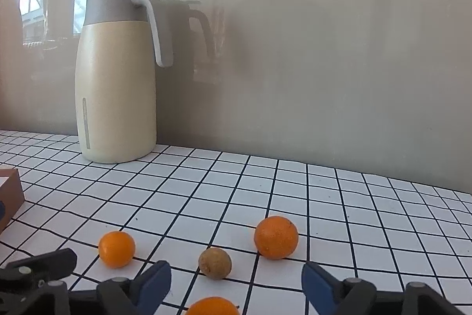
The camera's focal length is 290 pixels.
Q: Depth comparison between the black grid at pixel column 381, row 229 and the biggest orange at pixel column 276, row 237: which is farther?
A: The black grid
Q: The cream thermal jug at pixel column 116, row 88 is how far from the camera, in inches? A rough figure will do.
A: 15 inches
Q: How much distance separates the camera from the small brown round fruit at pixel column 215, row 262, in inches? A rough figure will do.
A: 9 inches
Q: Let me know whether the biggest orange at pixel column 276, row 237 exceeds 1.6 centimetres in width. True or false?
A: True
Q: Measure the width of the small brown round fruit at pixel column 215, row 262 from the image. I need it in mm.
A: 27 millimetres
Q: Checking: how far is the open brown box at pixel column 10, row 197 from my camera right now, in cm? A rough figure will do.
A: 27 centimetres
